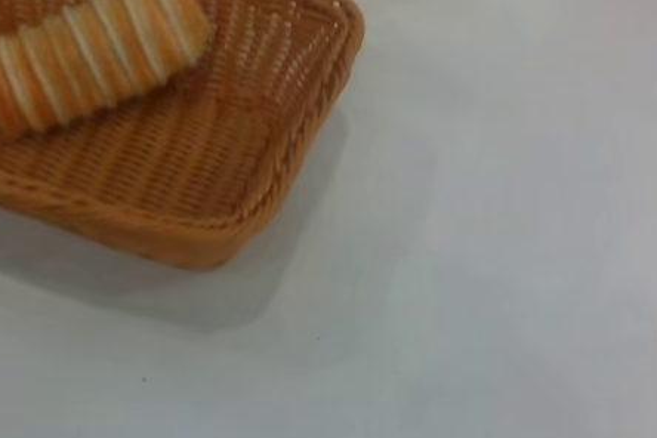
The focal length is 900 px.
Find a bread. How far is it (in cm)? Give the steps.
Location: (116, 46)
Endpoints: (71, 8), (114, 105)
Span in the image = √((114 - 71)² + (105 - 8)²) = 106 px
Real span ≈ 6.1 cm
Depth = focal length · real span / span in the image = 900 · 6.1 / 106 = 51.8 cm
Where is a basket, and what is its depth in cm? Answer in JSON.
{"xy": [178, 173], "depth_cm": 55.8}
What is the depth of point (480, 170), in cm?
57.8
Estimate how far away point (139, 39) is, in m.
0.535
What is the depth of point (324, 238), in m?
0.549
